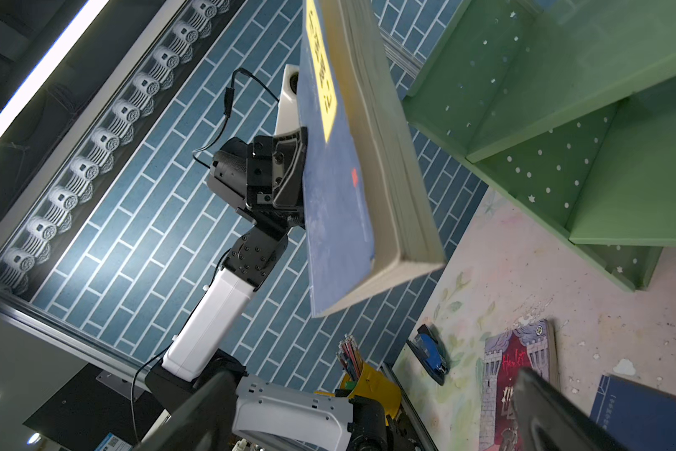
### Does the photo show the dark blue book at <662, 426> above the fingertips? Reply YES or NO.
NO.

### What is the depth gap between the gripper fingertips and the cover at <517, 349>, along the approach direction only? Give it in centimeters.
24.6 centimeters in the pointing direction.

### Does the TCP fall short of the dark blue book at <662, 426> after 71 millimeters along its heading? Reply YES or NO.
YES

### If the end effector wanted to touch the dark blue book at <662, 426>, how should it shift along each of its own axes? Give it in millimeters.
The gripper should go 273 millimeters right, 186 millimeters down and 89 millimeters forward.

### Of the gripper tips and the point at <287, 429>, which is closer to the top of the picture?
The gripper tips are nearer the top of the picture than the point at <287, 429>.

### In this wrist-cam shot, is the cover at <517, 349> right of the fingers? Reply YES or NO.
YES

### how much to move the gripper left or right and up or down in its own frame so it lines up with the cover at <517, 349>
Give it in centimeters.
The alignment correction needed for the cover at <517, 349> in the gripper's own frame is 23.3 centimeters right and 27.4 centimeters down.

